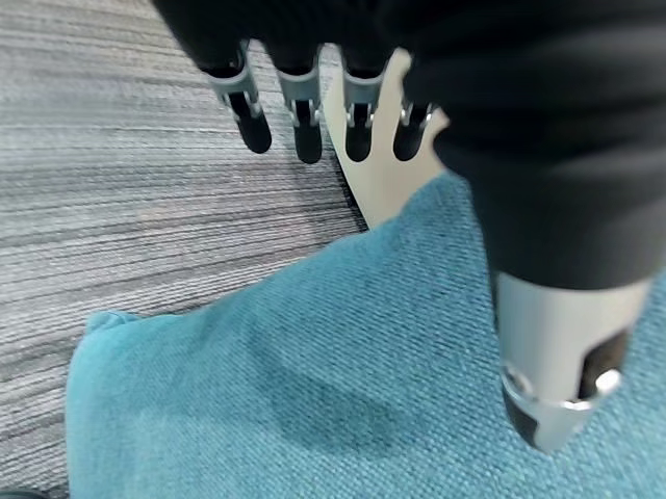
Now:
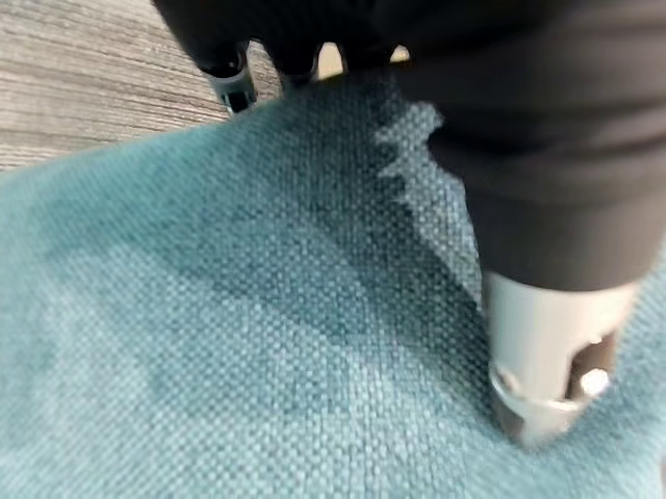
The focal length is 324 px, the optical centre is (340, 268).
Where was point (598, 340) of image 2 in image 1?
on the gripper
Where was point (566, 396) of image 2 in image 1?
on the gripper
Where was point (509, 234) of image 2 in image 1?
on the gripper
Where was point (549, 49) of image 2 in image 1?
on the gripper
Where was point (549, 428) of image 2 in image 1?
on the gripper
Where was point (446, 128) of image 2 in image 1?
on the gripper
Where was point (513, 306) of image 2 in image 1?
on the gripper
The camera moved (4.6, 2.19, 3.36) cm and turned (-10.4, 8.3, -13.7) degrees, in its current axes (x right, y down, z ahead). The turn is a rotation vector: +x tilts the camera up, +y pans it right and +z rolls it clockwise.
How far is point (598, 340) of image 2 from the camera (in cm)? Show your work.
Same point in image 1: it moves with the camera, so can't triangulate
Estimated depth ≈ 6.6 cm
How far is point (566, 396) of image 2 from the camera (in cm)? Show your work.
Same point in image 1: it moves with the camera, so can't triangulate
Estimated depth ≈ 7.6 cm
